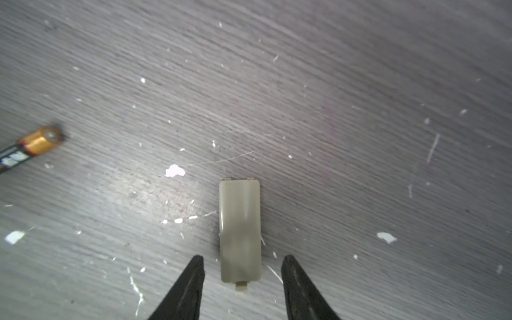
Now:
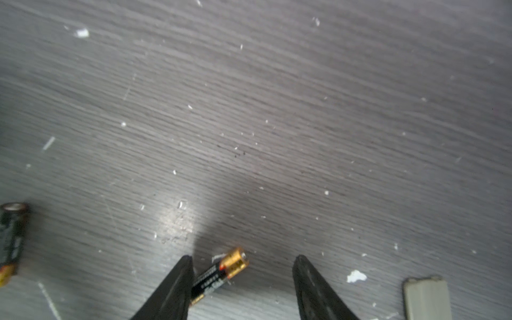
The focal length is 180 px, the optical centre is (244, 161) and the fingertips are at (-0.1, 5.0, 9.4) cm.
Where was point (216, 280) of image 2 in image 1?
[15, 152]
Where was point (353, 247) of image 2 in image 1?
[170, 140]
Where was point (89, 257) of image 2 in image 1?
out of view
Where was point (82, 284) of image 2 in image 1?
out of view
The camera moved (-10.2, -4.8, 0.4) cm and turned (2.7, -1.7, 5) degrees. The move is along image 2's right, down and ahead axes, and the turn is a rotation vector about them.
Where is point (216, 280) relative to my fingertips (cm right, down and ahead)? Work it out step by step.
Match in image 1: (15, 152)
Lens distortion: small
With the camera's turn undone = (15, 152) rotated by (-2.7, 1.7, -5) degrees = (29, 180)
Shift in x = 29 - 216 = -187 px
Pixels from centre = 29 - 244 = -215 px
Depth = (focal length * move right - pixels from centre * move ahead) / shift = (180 * (-10.2) - (-215) * 0.4) / (-187) = (-1836 - (-86)) / (-187) = -1750 / (-187) = 9.4 cm
Right of the camera ≈ -1.4 cm
Down from the camera ≈ 5.8 cm
Offset = (right, down, depth) - fingertips = (-1.4, 5.8, 9.4) - (-0.1, 5.0, 9.4) = (-1.3, 0.8, 0.0) cm
Between the fingers? yes
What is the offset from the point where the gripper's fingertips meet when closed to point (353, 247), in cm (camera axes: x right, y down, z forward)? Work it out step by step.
Match in image 1: (170, 140)
Lens distortion: small
With the camera's turn undone = (170, 140) rotated by (-2.7, 1.7, -5) degrees = (175, 155)
Shift in x = 175 - 353 = -178 px
Pixels from centre = 175 - 244 = -69 px
Depth = (focal length * move right - pixels from centre * move ahead) / shift = (180 * (-10.2) - (-69) * 0.4) / (-178) = (-1836 - (-27.6)) / (-178) = -1808.4 / (-178) = 10.2 cm
Right of the camera ≈ 6.2 cm
Down from the camera ≈ 4.6 cm
Offset = (right, down, depth) - fingertips = (6.2, 4.6, 10.2) - (-0.1, 5.0, 9.4) = (6.3, -0.4, 0.8) cm
Between the fingers? no
